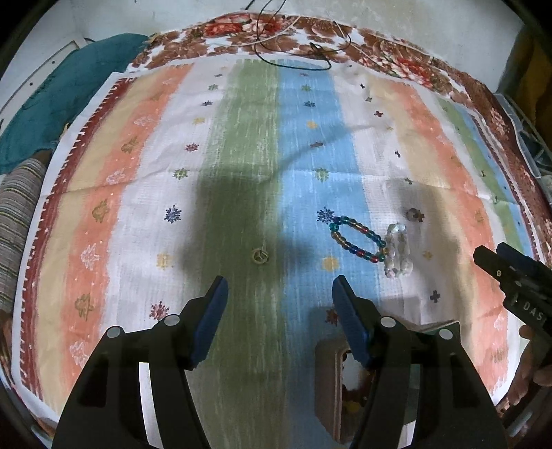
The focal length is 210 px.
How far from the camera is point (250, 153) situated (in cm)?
28.3

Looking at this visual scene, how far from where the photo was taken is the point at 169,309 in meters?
0.188

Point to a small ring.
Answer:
[259,256]

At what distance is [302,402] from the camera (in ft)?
0.524

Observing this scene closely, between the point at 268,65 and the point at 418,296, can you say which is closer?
the point at 418,296

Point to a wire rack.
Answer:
(531, 137)

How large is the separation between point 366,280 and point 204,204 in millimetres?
211

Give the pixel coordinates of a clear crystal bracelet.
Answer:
(397,256)

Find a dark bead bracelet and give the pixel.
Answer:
[351,397]

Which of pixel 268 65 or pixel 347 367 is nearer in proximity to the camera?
pixel 347 367

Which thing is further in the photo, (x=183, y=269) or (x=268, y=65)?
(x=268, y=65)

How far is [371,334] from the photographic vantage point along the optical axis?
7.0 cm

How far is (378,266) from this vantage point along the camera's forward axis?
22.9 cm

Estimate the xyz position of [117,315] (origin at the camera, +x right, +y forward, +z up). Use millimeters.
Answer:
(-187, 175, -101)

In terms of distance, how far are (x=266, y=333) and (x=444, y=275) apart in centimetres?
24.8

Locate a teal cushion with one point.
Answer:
[55,103]

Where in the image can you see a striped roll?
(17, 225)

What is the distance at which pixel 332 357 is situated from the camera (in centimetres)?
13.7

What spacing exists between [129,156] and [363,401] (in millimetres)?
466

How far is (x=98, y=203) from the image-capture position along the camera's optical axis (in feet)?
0.758

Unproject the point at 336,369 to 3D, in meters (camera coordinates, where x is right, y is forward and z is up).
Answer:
(0.043, 0.130, -0.106)

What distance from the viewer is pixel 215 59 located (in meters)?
0.412

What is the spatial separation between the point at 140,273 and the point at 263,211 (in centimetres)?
16.4
